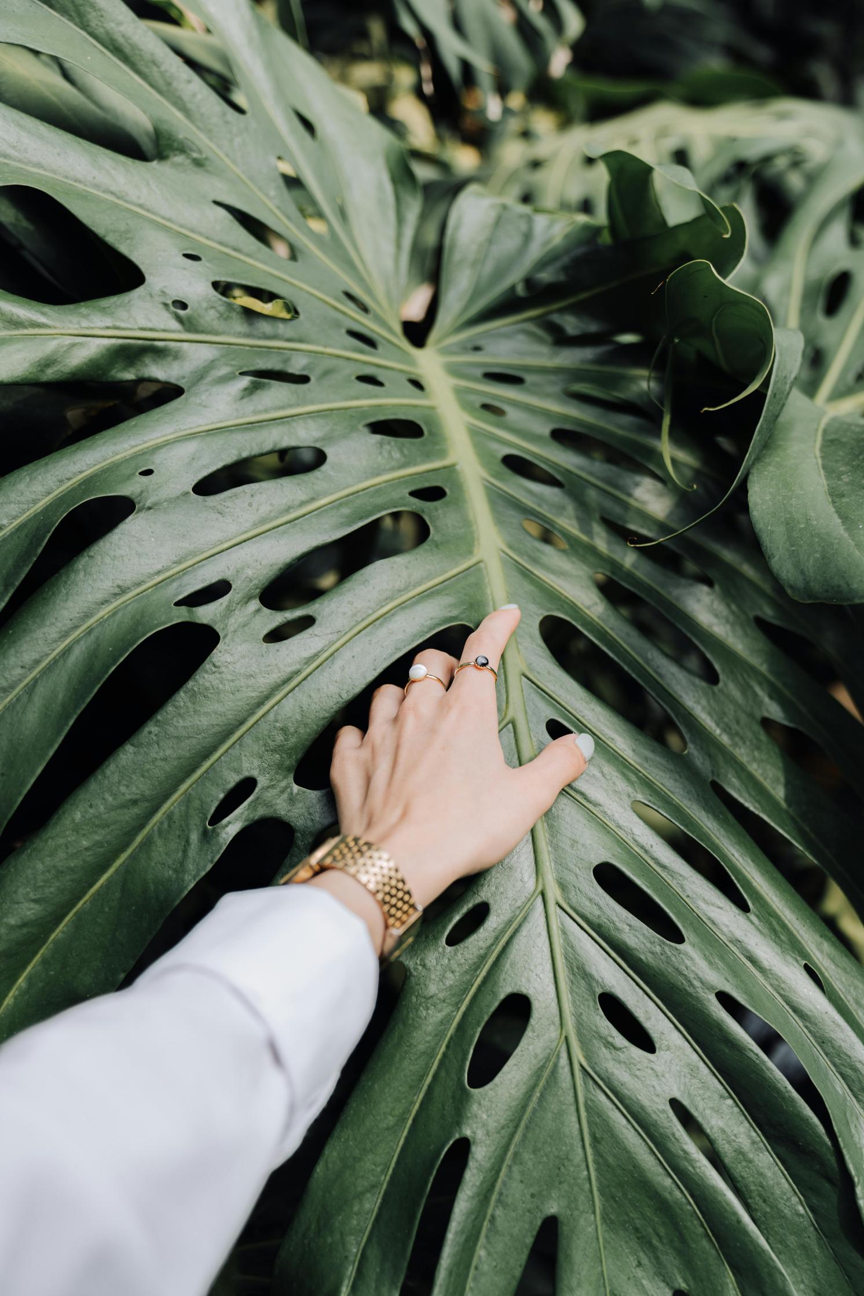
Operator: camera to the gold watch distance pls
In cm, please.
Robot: Approximately 47.1 centimetres.
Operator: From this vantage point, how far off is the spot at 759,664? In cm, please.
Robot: Estimated at 64.9 centimetres.
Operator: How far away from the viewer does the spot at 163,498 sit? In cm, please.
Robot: The spot at 163,498 sits about 57.2 centimetres away.
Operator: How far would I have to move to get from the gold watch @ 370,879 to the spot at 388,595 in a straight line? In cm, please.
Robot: Approximately 17.6 centimetres.
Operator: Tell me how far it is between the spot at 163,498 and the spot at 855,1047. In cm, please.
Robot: My estimate is 48.6 centimetres.
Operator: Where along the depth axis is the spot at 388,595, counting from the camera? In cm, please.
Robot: Around 58.0 centimetres.
